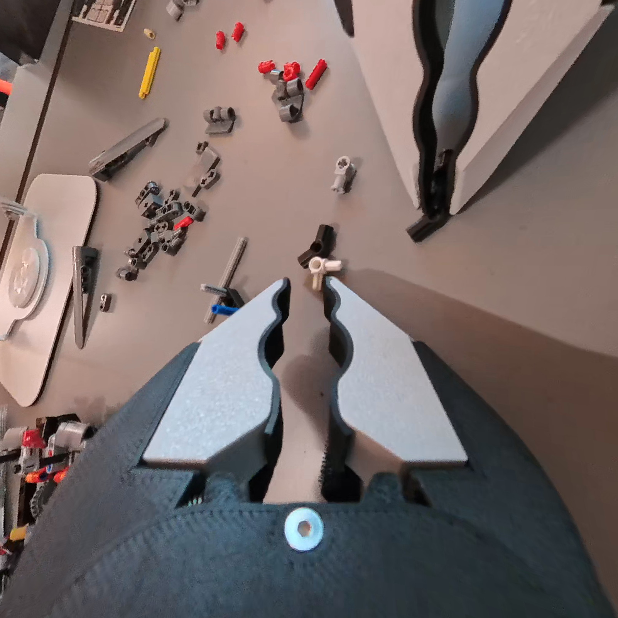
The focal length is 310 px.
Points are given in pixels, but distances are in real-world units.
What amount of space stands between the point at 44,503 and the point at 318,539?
260mm

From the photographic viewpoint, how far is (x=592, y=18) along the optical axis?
7.2 cm

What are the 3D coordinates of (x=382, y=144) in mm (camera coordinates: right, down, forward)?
(36, -80, 153)

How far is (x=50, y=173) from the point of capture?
35.2 centimetres

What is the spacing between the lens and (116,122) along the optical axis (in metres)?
0.292

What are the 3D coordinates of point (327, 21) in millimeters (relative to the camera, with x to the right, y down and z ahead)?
(11, -166, 183)

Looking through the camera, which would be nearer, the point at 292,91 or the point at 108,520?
the point at 108,520

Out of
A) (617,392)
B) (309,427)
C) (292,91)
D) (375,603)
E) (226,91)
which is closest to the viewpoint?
(375,603)

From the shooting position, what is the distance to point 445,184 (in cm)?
12.8

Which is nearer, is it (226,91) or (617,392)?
(617,392)

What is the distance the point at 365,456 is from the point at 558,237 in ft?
0.350

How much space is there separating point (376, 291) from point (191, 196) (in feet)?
0.510

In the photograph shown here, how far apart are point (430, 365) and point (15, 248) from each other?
1.537 feet

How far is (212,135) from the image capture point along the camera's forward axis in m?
0.220

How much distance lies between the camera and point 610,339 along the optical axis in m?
0.101

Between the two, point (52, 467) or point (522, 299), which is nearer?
point (522, 299)

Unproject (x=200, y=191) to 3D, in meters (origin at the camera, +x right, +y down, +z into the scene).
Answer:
(-0.075, -0.081, 0.217)

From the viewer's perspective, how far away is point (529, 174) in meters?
0.120

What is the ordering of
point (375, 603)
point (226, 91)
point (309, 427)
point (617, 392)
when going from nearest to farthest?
point (375, 603) < point (617, 392) < point (309, 427) < point (226, 91)

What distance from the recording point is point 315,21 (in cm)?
18.8

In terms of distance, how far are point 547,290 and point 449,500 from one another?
0.091m

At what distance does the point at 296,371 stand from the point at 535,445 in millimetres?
99

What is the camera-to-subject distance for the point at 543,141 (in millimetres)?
120
